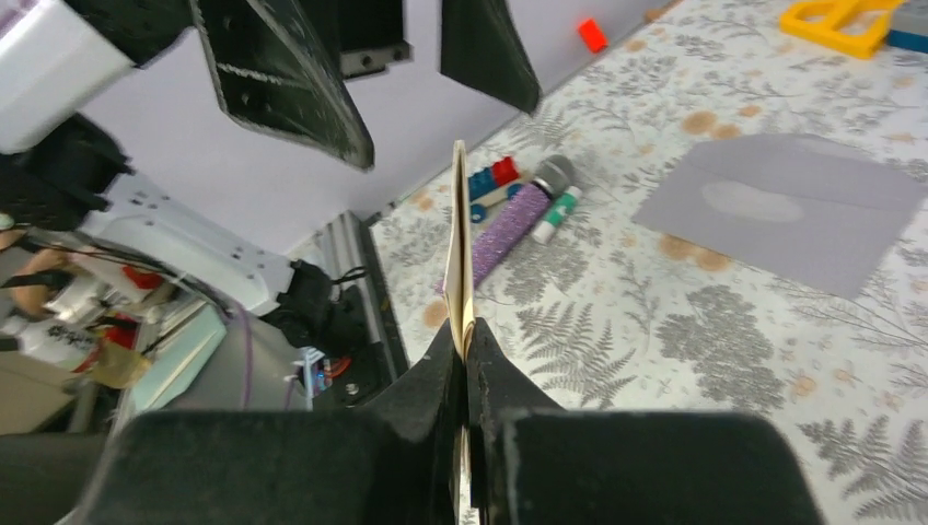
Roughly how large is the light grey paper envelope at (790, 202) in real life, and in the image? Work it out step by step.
Physical span ≈ 21.6 cm
Edges: (680, 162), (895, 240)
Span in the image = √((895 - 680)² + (240 - 162)²) = 229 px
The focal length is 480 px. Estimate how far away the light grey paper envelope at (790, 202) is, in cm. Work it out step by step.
Distance from the camera = focal length · physical span / span in the image = 480 · 21.6 / 229 = 45.3 cm
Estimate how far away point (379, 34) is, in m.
0.250
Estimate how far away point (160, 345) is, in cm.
97.1
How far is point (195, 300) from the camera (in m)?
1.006
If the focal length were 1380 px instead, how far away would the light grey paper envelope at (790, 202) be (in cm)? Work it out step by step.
Distance from the camera = focal length · physical span / span in the image = 1380 · 21.6 / 229 = 130.2 cm
